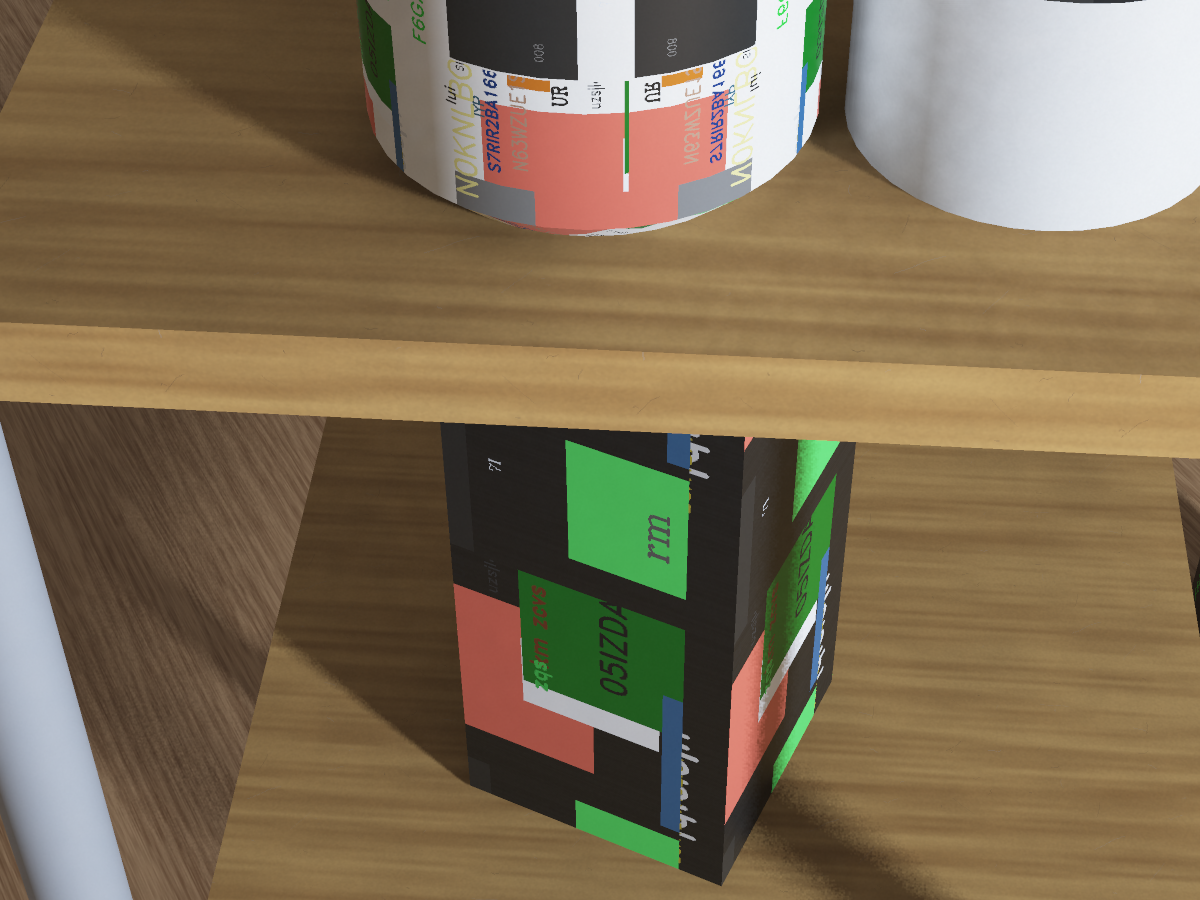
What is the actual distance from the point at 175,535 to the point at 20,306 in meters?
0.651

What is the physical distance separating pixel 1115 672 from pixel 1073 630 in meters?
0.017

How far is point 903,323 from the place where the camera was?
0.313m

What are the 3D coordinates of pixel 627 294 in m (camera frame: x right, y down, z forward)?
(0.004, -0.023, 0.318)

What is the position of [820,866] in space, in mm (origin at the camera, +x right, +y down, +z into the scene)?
(54, 101, 528)

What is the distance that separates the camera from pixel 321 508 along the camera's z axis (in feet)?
2.025

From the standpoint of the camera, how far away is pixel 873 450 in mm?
632

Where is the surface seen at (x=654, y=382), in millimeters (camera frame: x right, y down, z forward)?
(8, -10, 313)

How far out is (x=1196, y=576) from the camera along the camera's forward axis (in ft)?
3.029

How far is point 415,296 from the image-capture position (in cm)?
31.8

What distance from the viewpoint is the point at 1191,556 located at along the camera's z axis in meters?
0.943

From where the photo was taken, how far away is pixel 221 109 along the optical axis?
352 millimetres

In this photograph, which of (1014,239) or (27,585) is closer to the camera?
(1014,239)

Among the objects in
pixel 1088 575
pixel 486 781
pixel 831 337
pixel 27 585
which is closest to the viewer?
pixel 831 337

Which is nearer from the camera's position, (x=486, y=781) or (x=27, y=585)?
(x=27, y=585)

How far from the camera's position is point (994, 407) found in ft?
1.021

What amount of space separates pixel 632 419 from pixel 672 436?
11.0cm

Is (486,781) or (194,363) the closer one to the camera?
(194,363)

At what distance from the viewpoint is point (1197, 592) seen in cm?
91.8

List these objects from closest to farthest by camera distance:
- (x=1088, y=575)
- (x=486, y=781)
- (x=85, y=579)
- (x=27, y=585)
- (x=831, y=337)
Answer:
1. (x=831, y=337)
2. (x=27, y=585)
3. (x=486, y=781)
4. (x=1088, y=575)
5. (x=85, y=579)

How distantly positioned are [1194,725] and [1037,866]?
0.064m

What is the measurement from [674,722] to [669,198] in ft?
0.649
